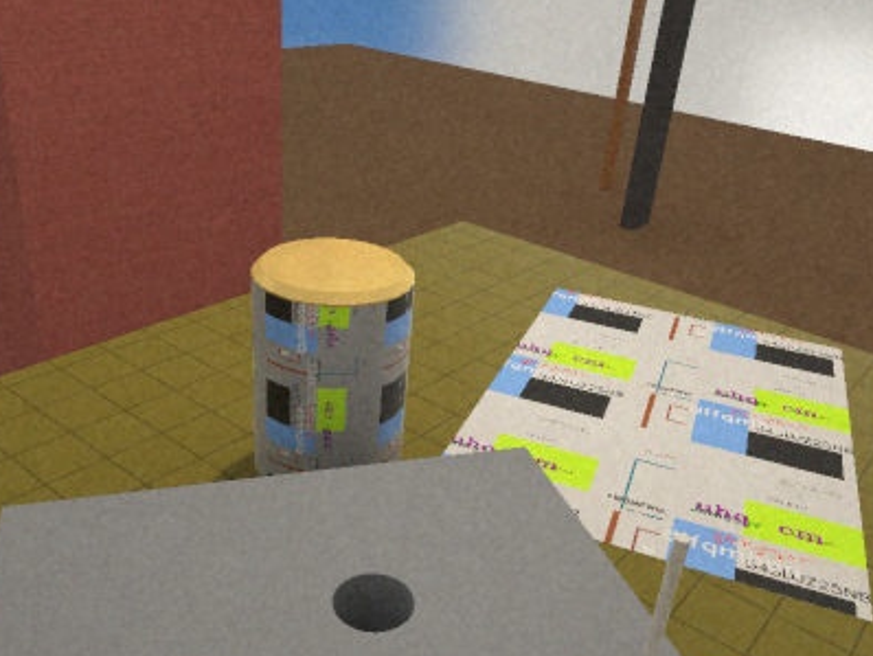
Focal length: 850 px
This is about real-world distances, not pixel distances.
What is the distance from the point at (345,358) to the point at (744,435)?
around 25.8 centimeters
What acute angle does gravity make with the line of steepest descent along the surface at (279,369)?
around 0 degrees
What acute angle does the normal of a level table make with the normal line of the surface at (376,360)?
around 90 degrees
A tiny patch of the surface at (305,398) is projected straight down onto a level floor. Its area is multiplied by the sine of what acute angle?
around 0 degrees
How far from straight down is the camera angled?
around 65 degrees
